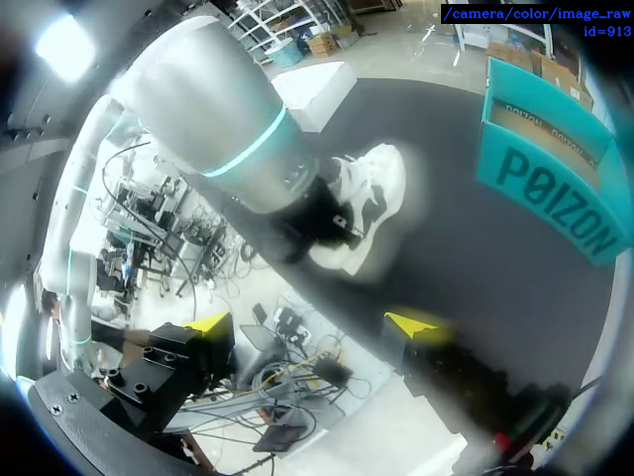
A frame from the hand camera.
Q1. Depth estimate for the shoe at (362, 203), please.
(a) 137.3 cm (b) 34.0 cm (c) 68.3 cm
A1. (b) 34.0 cm

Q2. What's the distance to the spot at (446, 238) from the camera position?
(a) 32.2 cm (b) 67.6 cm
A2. (a) 32.2 cm

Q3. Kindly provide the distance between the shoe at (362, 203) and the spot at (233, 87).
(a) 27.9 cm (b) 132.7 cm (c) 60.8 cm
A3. (a) 27.9 cm

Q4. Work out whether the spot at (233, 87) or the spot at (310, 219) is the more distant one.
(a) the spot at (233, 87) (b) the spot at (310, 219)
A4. (b) the spot at (310, 219)

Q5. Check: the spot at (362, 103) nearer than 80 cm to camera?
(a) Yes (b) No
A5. (a) Yes

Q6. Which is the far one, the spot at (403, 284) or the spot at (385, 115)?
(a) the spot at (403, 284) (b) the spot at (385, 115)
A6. (b) the spot at (385, 115)

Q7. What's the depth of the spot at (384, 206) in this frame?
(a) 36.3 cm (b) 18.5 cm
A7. (a) 36.3 cm

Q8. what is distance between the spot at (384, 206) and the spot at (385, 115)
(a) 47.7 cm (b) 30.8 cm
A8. (b) 30.8 cm

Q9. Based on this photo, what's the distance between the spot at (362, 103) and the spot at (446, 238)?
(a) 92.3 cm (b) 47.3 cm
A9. (b) 47.3 cm

